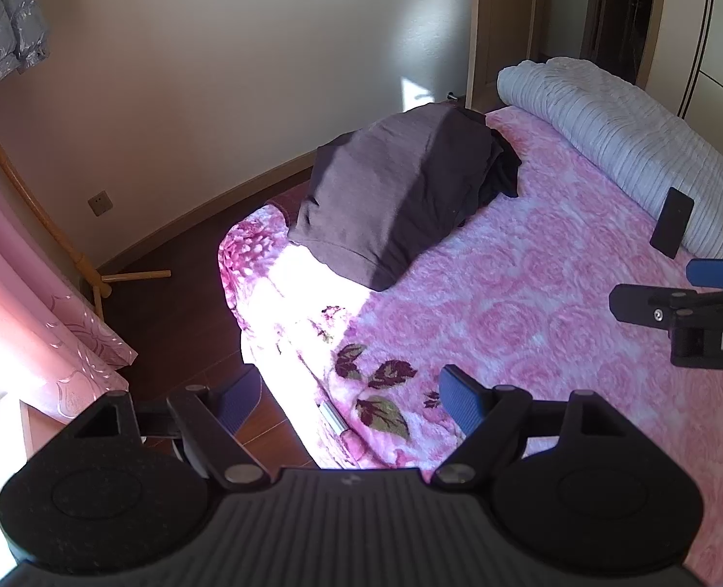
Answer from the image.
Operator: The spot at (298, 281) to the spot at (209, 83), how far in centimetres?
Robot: 103.6cm.
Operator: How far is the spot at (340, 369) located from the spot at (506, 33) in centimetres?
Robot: 205.3cm.
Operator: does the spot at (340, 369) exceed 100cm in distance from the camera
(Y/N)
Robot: N.
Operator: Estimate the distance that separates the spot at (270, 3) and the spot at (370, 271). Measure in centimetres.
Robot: 118.6cm.
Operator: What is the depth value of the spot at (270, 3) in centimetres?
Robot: 100.0cm.
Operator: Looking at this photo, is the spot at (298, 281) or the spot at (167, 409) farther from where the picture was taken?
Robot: The spot at (298, 281).
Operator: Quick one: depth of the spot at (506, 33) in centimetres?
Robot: 153.1cm.
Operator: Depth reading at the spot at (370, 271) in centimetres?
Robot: 55.9cm.
